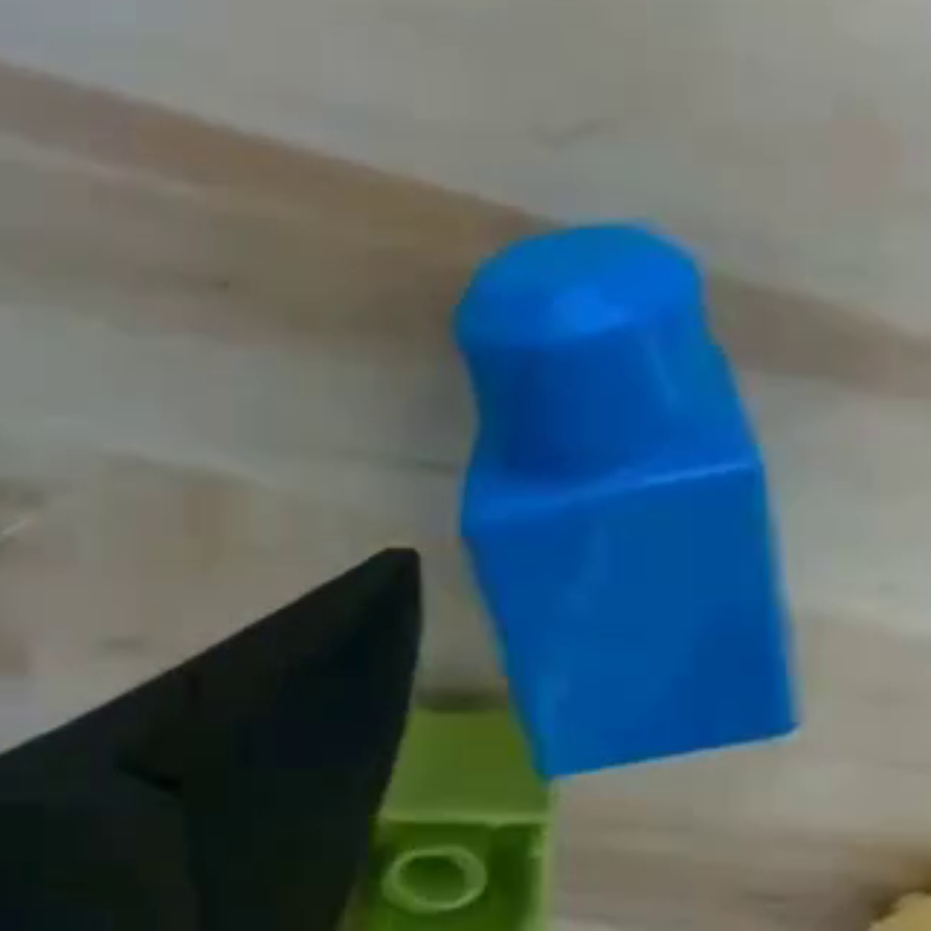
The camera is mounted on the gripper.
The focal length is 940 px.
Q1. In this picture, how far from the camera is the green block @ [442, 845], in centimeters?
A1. 13 centimeters.

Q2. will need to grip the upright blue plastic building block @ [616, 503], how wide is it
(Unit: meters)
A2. 0.03 meters.

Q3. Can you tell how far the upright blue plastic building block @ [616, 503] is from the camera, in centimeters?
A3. 9 centimeters.

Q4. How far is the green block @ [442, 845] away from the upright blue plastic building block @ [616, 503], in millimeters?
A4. 69 millimeters.

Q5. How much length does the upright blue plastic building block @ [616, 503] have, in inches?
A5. 2 inches.

